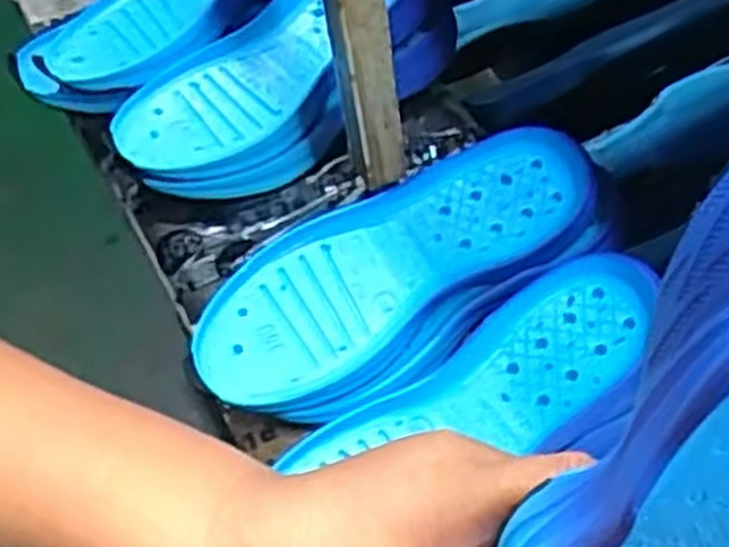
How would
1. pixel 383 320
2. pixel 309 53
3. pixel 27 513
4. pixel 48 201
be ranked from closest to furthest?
pixel 27 513 < pixel 383 320 < pixel 309 53 < pixel 48 201

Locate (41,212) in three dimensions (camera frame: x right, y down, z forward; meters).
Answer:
(-0.558, -0.106, 1.668)

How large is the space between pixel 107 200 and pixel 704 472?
144.7 cm

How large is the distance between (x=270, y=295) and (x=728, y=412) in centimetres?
39.5

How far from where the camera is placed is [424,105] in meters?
0.663

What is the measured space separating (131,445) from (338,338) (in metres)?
0.229

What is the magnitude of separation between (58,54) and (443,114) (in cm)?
27.1

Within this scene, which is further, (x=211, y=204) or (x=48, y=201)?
(x=48, y=201)

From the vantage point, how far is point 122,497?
29.1 centimetres

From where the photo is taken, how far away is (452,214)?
0.544 metres

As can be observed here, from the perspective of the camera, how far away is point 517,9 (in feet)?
2.643

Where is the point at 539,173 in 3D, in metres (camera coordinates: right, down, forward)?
(0.101, -0.058, 0.545)

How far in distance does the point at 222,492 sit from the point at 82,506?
4.2 cm

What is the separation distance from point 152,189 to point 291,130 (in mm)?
100

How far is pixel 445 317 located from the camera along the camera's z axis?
0.530m

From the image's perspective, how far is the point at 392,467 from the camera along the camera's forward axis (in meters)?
0.266

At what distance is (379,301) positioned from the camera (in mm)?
535

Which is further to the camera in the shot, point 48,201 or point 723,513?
point 48,201

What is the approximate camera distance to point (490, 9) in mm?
796

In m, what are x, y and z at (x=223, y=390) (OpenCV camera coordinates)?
(-0.075, 0.062, 0.509)

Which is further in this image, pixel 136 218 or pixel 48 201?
pixel 48 201

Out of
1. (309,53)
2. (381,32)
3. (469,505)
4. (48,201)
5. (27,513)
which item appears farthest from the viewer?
(48,201)

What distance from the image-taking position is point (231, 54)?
0.639 metres
